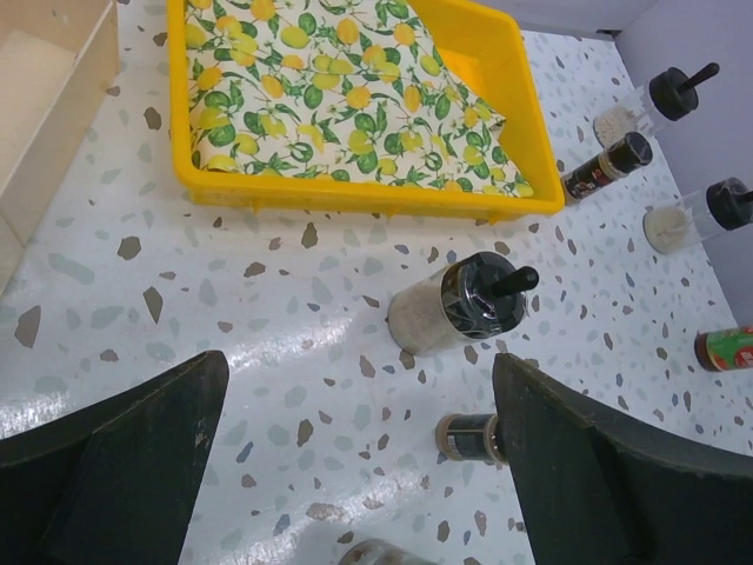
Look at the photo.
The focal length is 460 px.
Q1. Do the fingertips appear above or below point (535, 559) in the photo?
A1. Above.

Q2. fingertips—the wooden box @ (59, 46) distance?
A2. 37.5 centimetres.

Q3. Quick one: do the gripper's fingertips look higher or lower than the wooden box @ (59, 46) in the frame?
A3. Lower.

